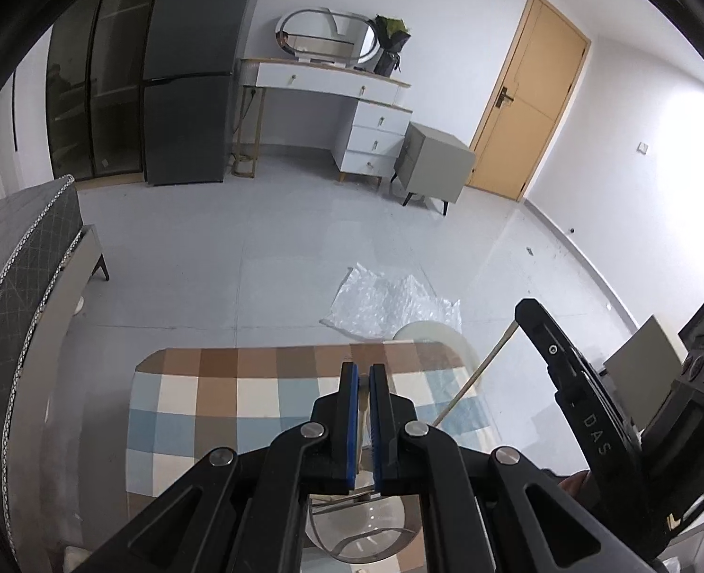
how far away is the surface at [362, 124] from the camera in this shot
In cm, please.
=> Roughly 149.9 centimetres.
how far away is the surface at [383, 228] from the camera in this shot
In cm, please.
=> Roughly 151.2 centimetres.
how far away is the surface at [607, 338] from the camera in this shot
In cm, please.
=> Roughly 137.2 centimetres.
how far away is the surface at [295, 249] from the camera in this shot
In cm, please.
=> Roughly 122.0 centimetres.
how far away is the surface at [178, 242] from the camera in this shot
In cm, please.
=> Roughly 108.3 centimetres.
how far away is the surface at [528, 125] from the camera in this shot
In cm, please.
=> Roughly 207.5 centimetres.
